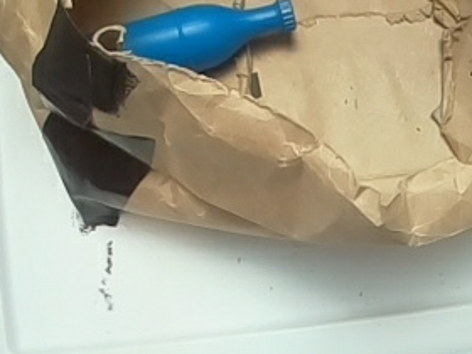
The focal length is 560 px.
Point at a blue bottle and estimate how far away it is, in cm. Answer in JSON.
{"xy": [198, 37], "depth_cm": 28.0}
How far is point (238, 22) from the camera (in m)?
0.284
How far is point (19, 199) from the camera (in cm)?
29.4
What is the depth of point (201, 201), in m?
0.243
